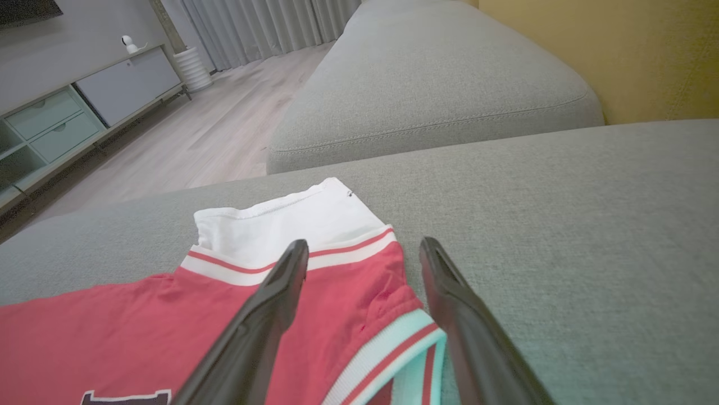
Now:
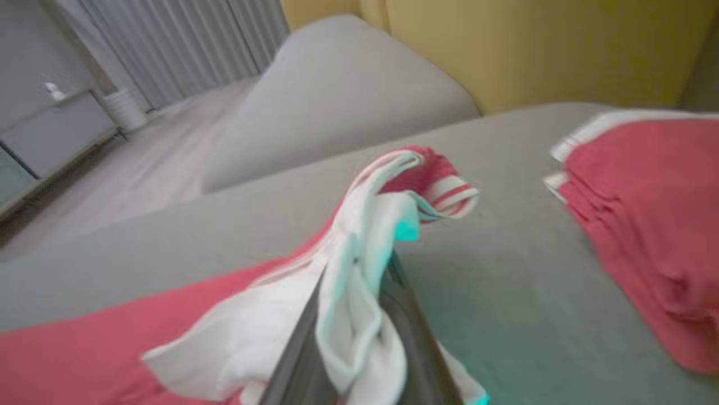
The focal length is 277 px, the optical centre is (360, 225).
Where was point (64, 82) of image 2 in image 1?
[138, 36]
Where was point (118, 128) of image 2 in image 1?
[183, 86]
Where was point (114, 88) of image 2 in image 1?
[183, 46]
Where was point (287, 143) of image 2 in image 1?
[369, 124]
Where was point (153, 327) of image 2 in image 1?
hidden
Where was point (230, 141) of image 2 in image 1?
[303, 114]
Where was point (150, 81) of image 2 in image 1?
[217, 43]
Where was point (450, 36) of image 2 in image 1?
[575, 17]
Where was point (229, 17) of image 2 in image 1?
out of view
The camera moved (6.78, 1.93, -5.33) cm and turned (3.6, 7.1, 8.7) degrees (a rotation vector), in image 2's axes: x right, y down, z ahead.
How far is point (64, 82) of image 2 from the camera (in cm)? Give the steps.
Match in image 1: (138, 36)
Lens distortion: too large to triangulate
Depth by eye ~ 221.6 cm
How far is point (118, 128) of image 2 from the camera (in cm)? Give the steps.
Match in image 1: (183, 86)
Lens distortion: too large to triangulate
Depth by eye ~ 240.4 cm
